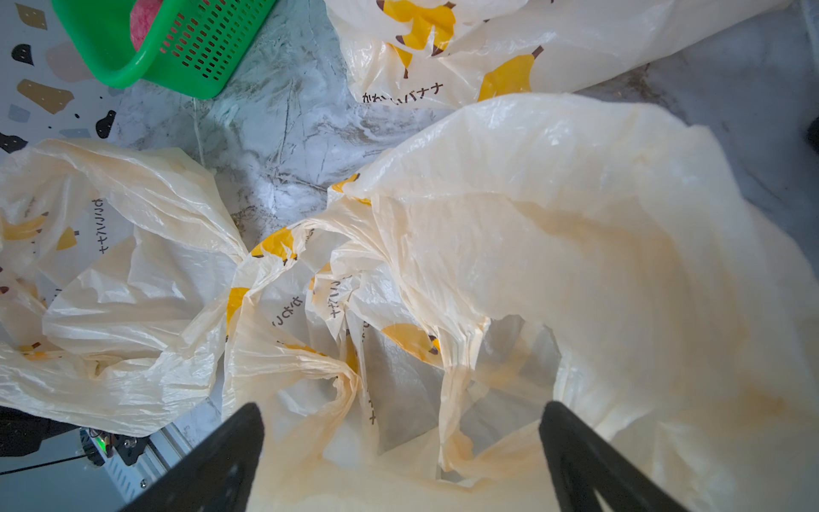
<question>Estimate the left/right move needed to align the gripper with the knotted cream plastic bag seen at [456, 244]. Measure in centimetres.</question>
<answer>About 2.6 centimetres to the right, I think.</answer>
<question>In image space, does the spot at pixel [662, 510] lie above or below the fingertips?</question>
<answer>In the picture, the spot at pixel [662, 510] is below the fingertips.</answer>
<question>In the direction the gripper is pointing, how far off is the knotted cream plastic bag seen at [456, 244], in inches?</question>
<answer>Close to 2.9 inches.</answer>
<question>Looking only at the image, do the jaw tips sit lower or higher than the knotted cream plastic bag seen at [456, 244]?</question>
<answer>The jaw tips are lower in the image.</answer>
